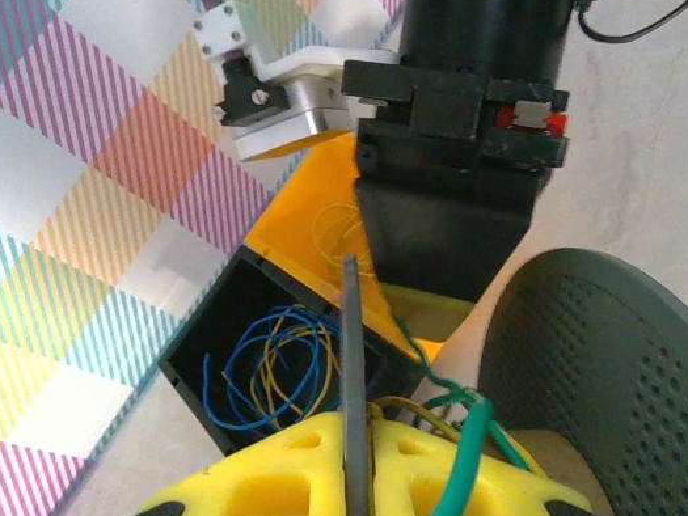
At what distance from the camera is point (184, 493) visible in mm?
66

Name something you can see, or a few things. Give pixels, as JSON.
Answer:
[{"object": "cables", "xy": [464, 462]}]

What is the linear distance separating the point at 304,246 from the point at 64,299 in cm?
24.1

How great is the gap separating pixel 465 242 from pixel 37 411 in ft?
1.65

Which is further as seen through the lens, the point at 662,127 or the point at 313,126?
the point at 662,127

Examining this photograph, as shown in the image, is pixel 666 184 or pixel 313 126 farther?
pixel 666 184

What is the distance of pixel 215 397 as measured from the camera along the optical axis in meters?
0.39

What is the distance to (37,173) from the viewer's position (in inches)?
17.50

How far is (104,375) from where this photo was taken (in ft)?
1.77

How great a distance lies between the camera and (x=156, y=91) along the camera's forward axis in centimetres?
48.5

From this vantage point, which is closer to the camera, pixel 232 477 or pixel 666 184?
pixel 232 477

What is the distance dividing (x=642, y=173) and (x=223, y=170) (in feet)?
1.30

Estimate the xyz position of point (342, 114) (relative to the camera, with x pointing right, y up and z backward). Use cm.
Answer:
(0.0, 6.0, -21.4)

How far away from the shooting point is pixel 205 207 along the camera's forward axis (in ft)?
1.81

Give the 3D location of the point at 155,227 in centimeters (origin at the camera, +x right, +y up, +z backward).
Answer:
(-19.1, 3.1, -52.6)

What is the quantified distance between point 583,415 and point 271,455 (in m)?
0.10

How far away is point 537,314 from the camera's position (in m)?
0.17

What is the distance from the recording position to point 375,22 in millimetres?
618
